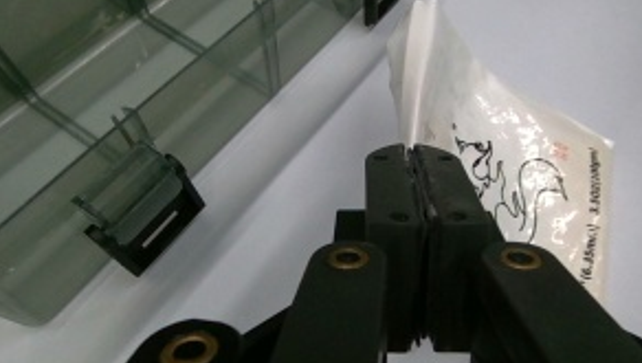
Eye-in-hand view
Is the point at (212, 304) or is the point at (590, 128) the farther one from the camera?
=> The point at (590, 128).
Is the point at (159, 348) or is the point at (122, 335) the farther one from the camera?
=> The point at (122, 335).
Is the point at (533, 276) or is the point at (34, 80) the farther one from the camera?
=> The point at (34, 80).
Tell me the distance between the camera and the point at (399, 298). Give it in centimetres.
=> 8.1 centimeters.
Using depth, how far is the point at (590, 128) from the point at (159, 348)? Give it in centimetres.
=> 15.9 centimeters.
